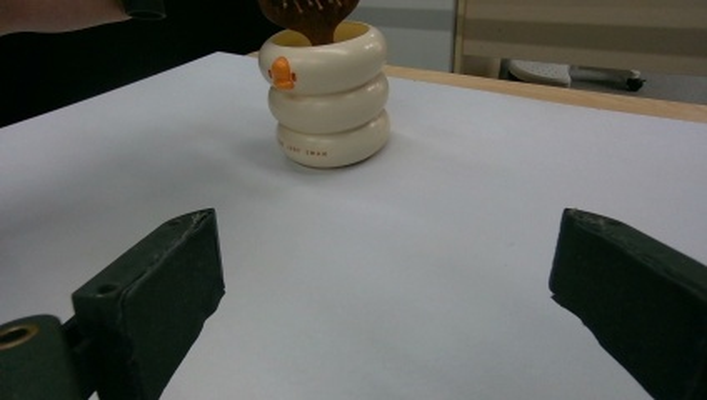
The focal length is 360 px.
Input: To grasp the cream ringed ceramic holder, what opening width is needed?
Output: approx. 96 millimetres
